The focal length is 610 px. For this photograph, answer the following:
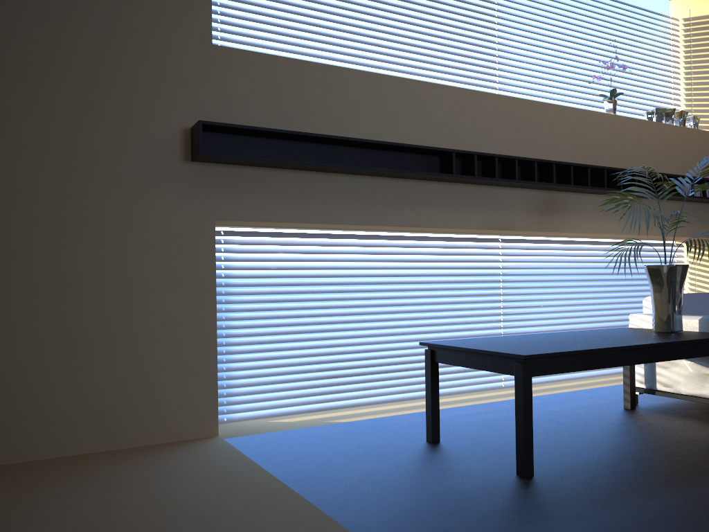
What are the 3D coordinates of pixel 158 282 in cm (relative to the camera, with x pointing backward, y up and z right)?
(-380, 0, -121)

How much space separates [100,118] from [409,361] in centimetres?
294

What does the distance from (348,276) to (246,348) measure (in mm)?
979

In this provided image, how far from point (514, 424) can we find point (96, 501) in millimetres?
2617

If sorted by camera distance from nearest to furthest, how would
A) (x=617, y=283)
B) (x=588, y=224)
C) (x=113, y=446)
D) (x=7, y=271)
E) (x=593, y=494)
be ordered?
1. (x=593, y=494)
2. (x=7, y=271)
3. (x=113, y=446)
4. (x=588, y=224)
5. (x=617, y=283)

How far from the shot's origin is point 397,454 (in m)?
3.45

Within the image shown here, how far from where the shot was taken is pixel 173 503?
107 inches

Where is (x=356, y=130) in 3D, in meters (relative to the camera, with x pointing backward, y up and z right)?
(-4.48, 1.11, 0.01)

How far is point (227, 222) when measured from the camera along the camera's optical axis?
4.12m

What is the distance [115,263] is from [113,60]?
122 cm

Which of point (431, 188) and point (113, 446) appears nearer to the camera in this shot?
point (113, 446)

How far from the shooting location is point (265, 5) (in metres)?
4.53

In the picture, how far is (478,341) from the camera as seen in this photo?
3.70 meters

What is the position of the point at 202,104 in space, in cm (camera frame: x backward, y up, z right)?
(-395, 114, -98)

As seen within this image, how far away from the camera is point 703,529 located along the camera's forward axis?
2.35 metres

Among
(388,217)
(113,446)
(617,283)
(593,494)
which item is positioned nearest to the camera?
(593,494)

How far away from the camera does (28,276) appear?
346 cm

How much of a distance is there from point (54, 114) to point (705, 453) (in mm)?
4129

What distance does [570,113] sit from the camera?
5.54 metres

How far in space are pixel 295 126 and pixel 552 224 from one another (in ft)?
8.28

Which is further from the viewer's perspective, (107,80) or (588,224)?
(588,224)

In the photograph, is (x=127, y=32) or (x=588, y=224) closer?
(x=127, y=32)

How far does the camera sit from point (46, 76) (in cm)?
352
